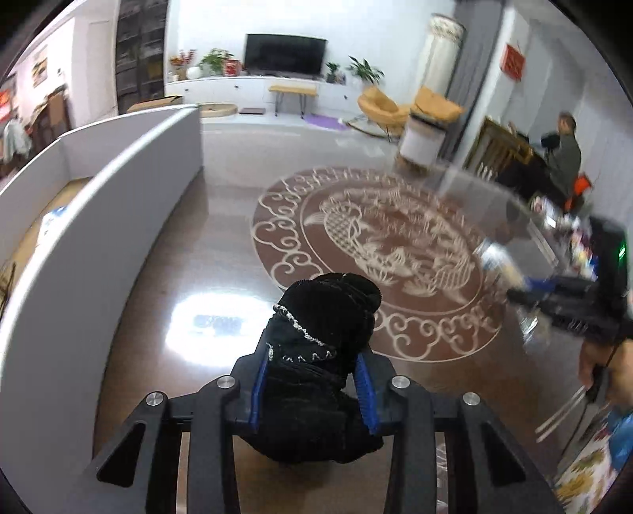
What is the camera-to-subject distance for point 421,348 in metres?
0.173

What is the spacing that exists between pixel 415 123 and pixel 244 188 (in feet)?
1.100

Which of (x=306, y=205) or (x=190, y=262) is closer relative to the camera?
(x=190, y=262)

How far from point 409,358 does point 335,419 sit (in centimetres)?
11.2

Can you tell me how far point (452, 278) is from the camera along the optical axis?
0.232 m

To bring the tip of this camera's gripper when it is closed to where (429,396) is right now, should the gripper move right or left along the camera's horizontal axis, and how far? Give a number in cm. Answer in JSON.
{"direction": "right", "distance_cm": 3.8}

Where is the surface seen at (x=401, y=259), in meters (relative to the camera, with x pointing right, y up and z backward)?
(0.095, 0.014, -0.237)

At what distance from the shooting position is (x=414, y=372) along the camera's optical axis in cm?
15.9

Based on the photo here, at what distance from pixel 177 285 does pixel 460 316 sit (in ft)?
0.863

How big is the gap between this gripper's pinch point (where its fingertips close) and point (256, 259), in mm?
111

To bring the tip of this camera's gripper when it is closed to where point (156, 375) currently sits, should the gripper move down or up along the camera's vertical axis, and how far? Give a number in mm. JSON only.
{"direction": "down", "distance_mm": 39}

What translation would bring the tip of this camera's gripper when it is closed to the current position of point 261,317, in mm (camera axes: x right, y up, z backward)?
(-37, 1, -53)

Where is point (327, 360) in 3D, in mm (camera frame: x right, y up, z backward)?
(7, -36, -96)

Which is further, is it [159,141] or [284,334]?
[159,141]

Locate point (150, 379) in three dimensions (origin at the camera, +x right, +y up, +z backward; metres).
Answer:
(-0.115, -0.077, -0.136)

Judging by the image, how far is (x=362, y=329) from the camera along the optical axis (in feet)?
0.339

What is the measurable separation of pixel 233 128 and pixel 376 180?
32.6 cm

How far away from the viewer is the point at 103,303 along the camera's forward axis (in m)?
0.130

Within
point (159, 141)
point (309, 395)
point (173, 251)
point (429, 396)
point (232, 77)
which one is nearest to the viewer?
point (429, 396)

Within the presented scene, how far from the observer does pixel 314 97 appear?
2.089 meters

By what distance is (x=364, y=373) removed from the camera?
3.20 inches

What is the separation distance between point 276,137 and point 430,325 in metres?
0.421

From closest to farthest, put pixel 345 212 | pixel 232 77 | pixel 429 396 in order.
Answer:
pixel 429 396, pixel 345 212, pixel 232 77

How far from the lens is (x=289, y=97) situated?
80.73 inches

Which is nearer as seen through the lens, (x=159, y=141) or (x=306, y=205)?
(x=159, y=141)

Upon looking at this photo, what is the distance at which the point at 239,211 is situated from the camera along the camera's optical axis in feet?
0.854

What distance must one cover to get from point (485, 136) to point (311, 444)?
8.841ft
